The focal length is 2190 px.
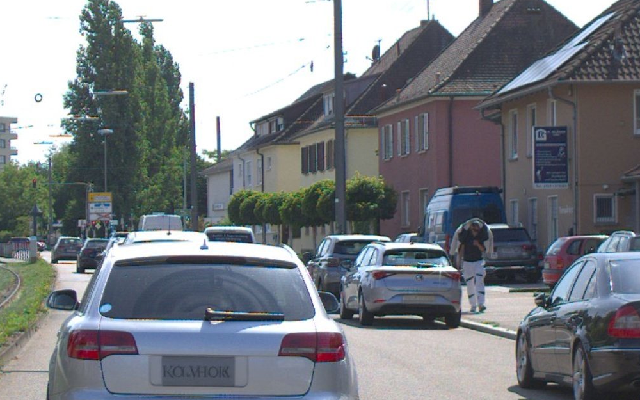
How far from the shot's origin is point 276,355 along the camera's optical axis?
11.8m

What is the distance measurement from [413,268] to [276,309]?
25610mm

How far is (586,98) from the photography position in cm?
6255

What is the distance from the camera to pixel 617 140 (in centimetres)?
6228

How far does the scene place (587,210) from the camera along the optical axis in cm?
6371

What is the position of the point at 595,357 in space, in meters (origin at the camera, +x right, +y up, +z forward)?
(2.43, -1.38, 19.52)

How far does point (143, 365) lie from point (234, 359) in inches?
19.2

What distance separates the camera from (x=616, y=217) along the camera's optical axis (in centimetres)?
6231

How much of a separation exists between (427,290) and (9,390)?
17594 millimetres

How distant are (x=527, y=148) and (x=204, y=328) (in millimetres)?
60252

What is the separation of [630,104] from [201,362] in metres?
51.6

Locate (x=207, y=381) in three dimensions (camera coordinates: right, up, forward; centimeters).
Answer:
(-61, -98, 1183)

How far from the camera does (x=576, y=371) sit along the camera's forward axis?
68.4 ft

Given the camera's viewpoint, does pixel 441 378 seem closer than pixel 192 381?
No

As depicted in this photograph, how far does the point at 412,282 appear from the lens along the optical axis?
123ft

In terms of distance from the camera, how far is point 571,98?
66108mm

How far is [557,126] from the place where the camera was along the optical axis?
207 ft

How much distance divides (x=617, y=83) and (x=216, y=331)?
51501 mm

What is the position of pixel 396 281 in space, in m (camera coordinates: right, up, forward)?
(1.30, -1.38, 37.45)
